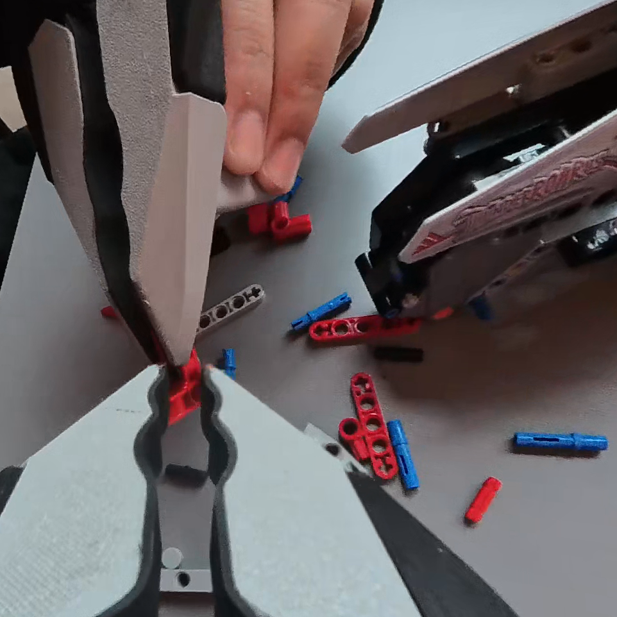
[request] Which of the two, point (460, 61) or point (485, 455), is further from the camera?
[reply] Point (460, 61)
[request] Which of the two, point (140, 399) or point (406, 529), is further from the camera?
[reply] Point (140, 399)
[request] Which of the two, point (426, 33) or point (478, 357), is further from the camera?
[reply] Point (426, 33)
